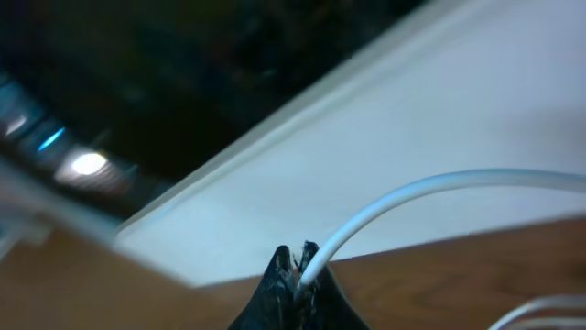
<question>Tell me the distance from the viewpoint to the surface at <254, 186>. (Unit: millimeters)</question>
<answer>Maybe 576 mm.</answer>
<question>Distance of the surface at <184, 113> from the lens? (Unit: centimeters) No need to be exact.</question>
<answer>Estimated at 130 cm.</answer>
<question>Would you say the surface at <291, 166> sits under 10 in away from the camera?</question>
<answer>No</answer>
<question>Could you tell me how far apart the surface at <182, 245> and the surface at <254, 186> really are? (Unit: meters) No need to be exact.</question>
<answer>Around 0.46 m, point to point.</answer>
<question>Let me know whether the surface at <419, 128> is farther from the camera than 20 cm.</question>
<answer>Yes</answer>
